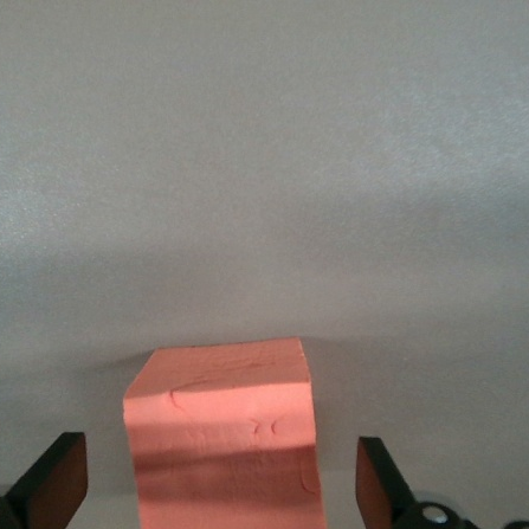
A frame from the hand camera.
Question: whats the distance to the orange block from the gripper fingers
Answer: about 2.5 cm

